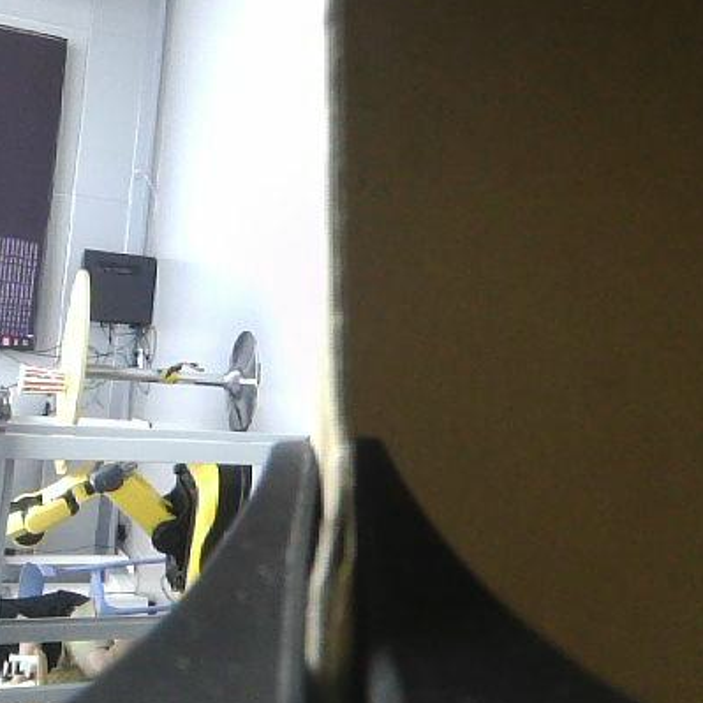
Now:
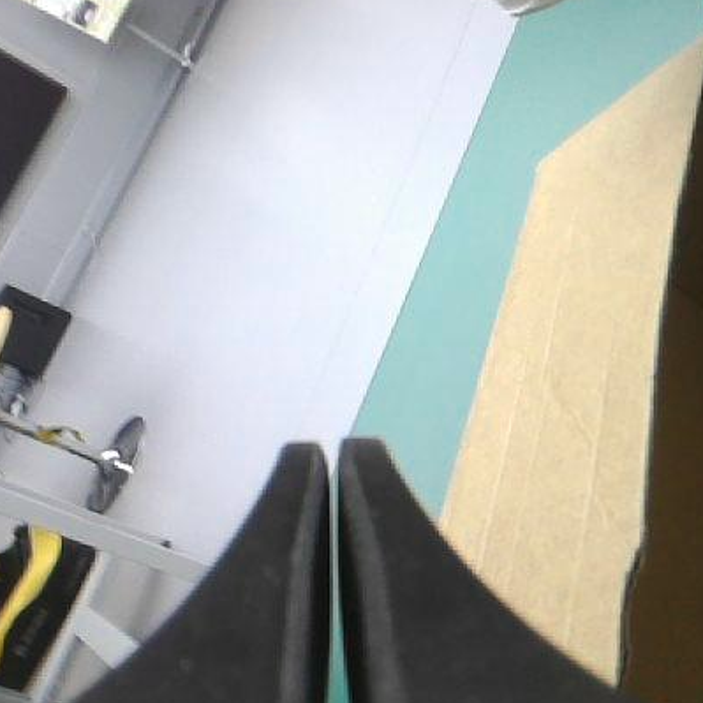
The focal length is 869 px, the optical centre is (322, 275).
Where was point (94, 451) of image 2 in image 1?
[217, 377]
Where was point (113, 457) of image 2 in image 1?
[236, 376]
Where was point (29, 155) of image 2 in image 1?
[56, 119]
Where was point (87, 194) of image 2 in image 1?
[125, 137]
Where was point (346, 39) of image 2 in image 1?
out of view
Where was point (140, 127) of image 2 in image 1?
[149, 53]
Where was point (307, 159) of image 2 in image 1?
[314, 19]
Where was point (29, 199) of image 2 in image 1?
[73, 162]
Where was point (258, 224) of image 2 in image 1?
[289, 105]
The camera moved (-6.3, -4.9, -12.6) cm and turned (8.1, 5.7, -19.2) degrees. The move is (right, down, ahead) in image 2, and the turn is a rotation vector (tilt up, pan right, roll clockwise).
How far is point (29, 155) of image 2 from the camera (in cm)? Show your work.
Match in image 1: (56, 119)
Lens distortion: small
With the camera's turn undone = (56, 119) rotated by (-8.1, -5.7, 19.2) degrees = (14, 145)
Shift in x = 14 − 29 = -15 px
Pixels from centre = 14 − 322 = -308 px
Depth = (focal length × move right − pixels from centre × move ahead) ÷ shift = (869 × (-6.3) − (-308) × (-12.6)) ÷ (-15) = (-5474.7 − 3880.8) ÷ (-15) = -9355.5 ÷ (-15) = 623.7 cm
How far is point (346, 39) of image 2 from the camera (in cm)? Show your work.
Match in image 1: out of view, so can't triangulate
Estimated depth ≈ 438.5 cm
